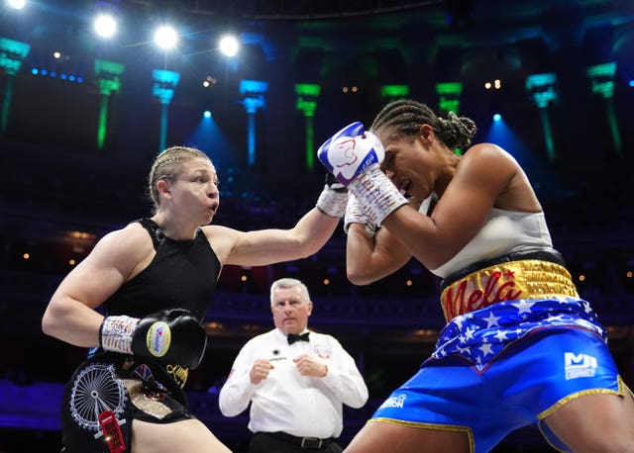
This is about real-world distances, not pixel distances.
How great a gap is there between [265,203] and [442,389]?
1650 cm

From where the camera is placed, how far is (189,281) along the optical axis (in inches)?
113

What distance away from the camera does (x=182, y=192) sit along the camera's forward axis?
118 inches

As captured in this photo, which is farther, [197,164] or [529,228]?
[197,164]

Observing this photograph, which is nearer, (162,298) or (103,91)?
(162,298)

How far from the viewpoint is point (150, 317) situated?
253 cm

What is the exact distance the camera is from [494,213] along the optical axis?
252cm

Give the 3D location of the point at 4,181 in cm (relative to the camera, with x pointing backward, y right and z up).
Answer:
(-1627, -778, 112)

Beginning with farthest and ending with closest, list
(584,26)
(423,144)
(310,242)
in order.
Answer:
(584,26)
(310,242)
(423,144)

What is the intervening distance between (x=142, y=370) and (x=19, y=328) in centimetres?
1536

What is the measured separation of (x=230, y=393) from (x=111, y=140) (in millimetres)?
16392

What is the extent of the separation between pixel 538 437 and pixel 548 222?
18.8 ft

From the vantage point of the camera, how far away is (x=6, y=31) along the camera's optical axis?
18359mm

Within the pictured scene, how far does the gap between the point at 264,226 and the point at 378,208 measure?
1591 centimetres

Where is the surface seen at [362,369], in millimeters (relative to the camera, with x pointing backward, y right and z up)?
(-17578, 1212, -3849)

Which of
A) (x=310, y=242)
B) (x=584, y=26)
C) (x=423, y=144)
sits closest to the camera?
(x=423, y=144)

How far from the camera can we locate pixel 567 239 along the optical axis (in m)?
17.5

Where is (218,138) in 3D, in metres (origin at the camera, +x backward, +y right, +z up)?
(-20.77, -3.13, 2.78)

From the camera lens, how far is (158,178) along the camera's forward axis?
3080mm

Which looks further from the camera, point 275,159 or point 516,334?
point 275,159

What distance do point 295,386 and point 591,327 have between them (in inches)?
118

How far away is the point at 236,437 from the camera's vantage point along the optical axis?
51.2ft

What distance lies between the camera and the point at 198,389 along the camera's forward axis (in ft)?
54.2
